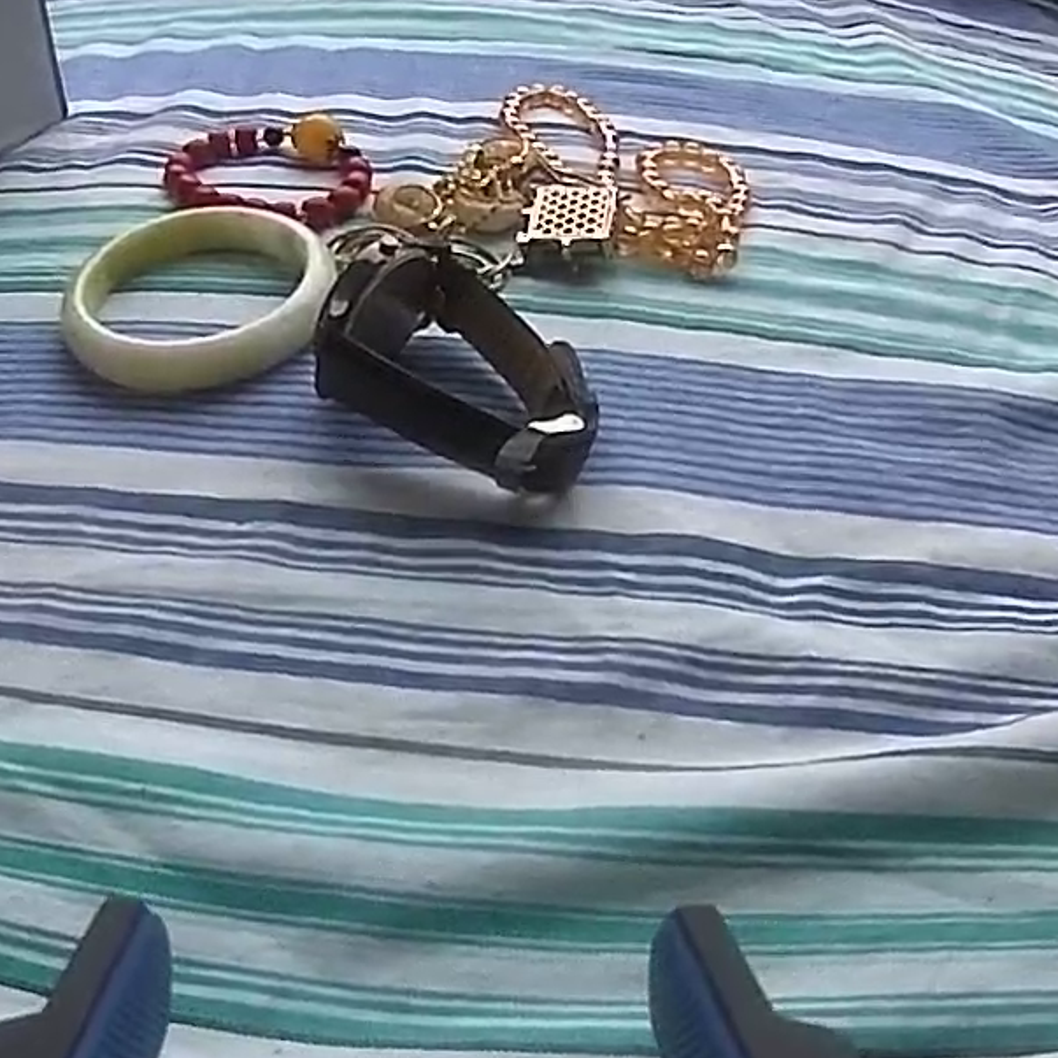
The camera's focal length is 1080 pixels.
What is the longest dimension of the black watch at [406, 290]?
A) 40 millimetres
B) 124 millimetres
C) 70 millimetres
C) 70 millimetres
